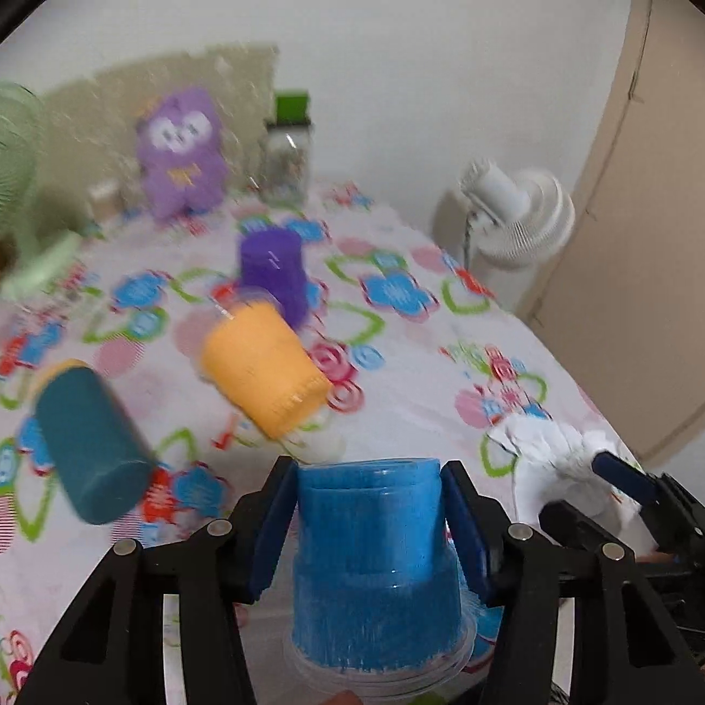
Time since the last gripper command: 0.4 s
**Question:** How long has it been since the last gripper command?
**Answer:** 0.4 s

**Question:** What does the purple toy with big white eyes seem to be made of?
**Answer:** It seems to be made of soft plush fabric.

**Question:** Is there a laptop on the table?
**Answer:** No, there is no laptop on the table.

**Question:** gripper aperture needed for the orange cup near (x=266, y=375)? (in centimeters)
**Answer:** Approximately 6.2 cm.

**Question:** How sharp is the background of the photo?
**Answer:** Somewhat blurry and soft.

